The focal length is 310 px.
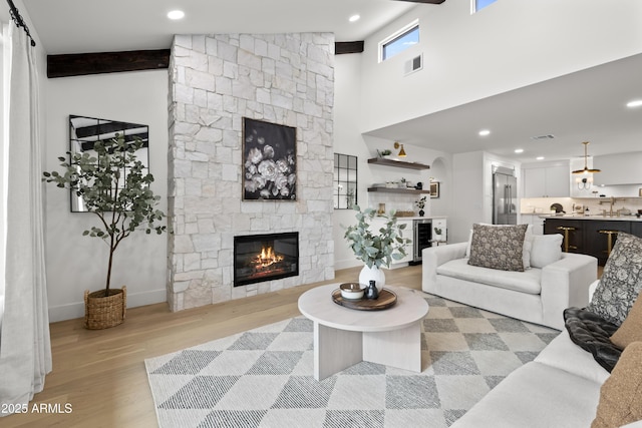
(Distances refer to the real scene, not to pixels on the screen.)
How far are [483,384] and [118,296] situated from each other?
3063mm

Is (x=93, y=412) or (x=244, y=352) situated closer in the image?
(x=93, y=412)

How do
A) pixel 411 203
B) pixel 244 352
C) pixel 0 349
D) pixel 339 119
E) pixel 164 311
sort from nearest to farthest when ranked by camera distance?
pixel 0 349 → pixel 244 352 → pixel 164 311 → pixel 339 119 → pixel 411 203

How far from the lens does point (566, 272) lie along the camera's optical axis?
266cm

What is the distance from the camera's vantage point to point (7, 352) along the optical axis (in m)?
1.71

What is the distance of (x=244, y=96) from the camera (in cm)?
371

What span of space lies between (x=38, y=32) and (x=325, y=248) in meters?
3.68

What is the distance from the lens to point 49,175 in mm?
2541

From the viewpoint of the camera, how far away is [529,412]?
1.06m

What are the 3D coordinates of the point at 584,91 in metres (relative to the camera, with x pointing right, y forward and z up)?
(3.00, 3.56, 1.40)

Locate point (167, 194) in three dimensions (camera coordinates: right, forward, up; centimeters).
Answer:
(-174, 353, 22)

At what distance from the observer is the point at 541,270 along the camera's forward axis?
312 cm

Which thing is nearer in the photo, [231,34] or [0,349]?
[0,349]

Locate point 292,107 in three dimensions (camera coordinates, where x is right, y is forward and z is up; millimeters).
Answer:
(-379, 4137, 1411)

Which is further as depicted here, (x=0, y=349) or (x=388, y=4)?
(x=388, y=4)

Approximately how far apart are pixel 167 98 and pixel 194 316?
7.87 ft

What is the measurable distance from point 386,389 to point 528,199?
931 centimetres

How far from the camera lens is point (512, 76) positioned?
3561mm

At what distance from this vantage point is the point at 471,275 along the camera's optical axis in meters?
3.26

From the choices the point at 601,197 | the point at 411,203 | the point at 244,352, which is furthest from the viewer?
the point at 601,197

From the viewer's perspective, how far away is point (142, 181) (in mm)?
2947

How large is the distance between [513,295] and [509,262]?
37 cm

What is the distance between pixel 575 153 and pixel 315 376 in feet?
27.2
